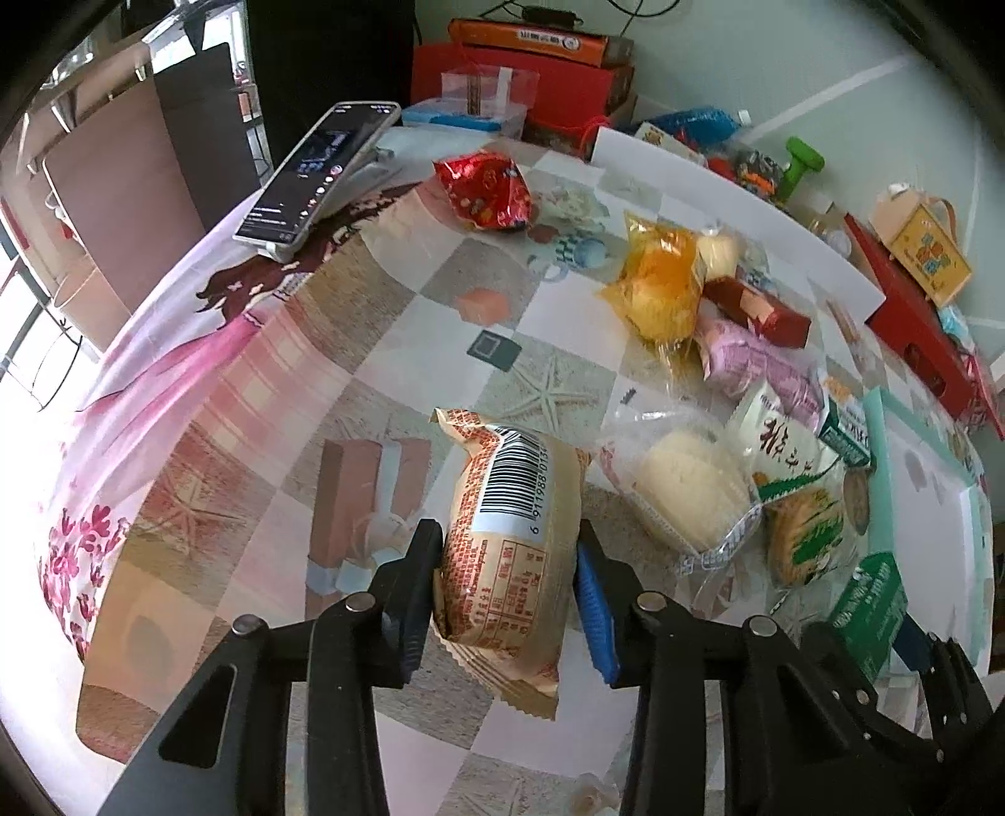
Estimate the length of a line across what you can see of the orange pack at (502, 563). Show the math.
Real span ≈ 3.6 cm
Edge pixels: (443, 556), (574, 573)
Apparent span = sqrt((574 - 443)^2 + (573 - 556)^2) = 132 px
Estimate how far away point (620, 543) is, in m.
0.165
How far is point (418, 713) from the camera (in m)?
0.124
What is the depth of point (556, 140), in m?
0.438
